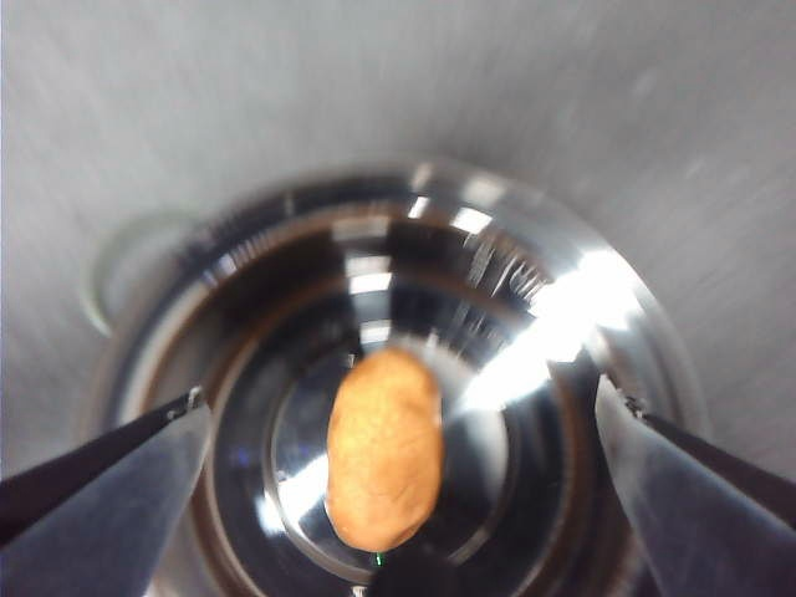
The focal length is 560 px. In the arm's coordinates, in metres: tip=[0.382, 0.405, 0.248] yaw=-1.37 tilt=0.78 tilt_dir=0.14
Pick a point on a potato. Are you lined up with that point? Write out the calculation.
Potato: pixel (384, 465)
Spot straight below the gripper: (387, 462)
Gap right in the picture ≈ 0.000 m
Gap up in the picture ≈ -0.002 m
Picture right, in the arm's axes = (cos(yaw), sin(yaw)) = (cos(-1.37), sin(-1.37)) = (0.199, -0.980)
Picture up, in the arm's axes = (-sin(yaw), cos(yaw)) = (0.980, 0.199)
Move = gap right × picture right + gap up × picture up = 0.000 × (0.199, -0.980) + (-0.002) × (0.980, 0.199) = (-0.002, 0.000) m
New position = tip + move = (0.382, 0.405) + (-0.002, 0.000) = (0.380, 0.405) m
Distance to move = √((-0.002)² + 0.000²) = 0.002 m
Lined up (within 0.02 m)? 0.002 < 0.02, so yes
